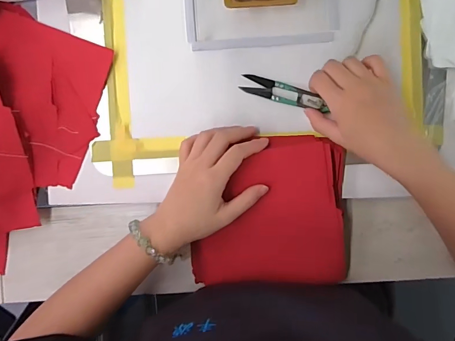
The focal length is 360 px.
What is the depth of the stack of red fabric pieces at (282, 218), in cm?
40.3
